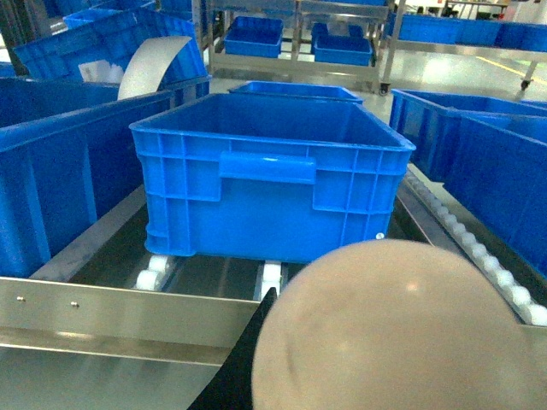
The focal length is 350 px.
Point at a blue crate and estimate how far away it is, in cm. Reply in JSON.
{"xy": [291, 184], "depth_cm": 38.7}
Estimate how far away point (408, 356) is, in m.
0.069
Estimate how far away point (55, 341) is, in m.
0.377
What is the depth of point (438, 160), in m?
0.791
